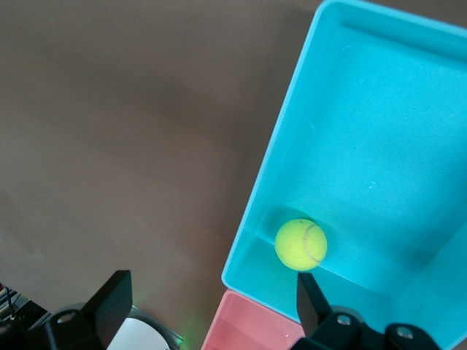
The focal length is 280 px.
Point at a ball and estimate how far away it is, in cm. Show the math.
Location: (301, 243)
Opposite edges: (282, 226), (320, 263)
Size in the image = √((320 - 282)² + (263 - 226)²) = 53 px
Actual size ≈ 6.6 cm
Distance from the camera = focal length · actual size / size in the image = 280 · 6.6 / 53 = 34.9 cm
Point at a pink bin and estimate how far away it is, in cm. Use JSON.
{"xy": [249, 324], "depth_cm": 51.3}
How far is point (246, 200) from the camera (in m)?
0.407
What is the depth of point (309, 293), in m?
0.124
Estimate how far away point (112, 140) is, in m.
0.456
